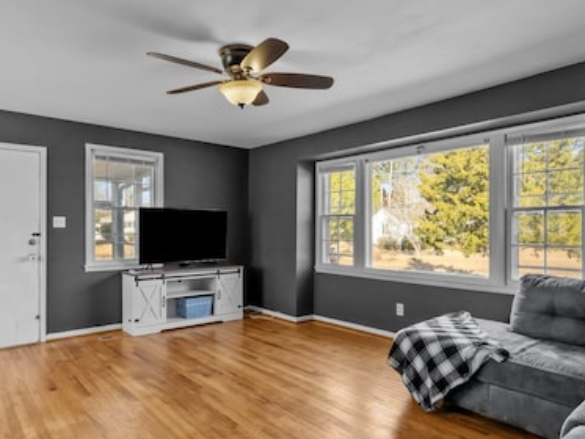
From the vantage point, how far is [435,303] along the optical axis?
438cm

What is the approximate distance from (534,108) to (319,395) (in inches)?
112

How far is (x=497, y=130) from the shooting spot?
3.97 meters

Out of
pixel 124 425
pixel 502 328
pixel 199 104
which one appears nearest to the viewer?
pixel 124 425

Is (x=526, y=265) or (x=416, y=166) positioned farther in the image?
(x=416, y=166)

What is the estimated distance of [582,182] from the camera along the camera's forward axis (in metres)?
3.45

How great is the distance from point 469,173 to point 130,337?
4039 millimetres

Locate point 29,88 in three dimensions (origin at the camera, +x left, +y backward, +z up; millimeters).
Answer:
(2348, -3733, 1159)

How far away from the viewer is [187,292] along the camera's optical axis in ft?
18.3

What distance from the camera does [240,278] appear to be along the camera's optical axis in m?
5.85

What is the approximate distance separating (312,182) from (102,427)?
4.07 m

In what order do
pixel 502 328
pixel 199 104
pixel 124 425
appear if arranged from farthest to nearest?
pixel 199 104
pixel 502 328
pixel 124 425

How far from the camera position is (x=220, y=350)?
4.30 meters

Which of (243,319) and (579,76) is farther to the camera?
(243,319)

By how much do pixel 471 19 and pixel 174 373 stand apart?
342cm

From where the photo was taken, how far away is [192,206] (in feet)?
19.3

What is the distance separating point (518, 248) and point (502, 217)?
12.1 inches

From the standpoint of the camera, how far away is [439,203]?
4.49 meters

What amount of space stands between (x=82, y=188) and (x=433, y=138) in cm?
397

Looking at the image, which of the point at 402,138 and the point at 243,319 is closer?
the point at 402,138

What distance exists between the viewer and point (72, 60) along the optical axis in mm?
3134

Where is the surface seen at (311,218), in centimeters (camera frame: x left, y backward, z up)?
(-26, -587, 0)

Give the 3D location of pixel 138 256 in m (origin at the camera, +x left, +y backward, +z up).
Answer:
(1.86, -5.04, -0.45)
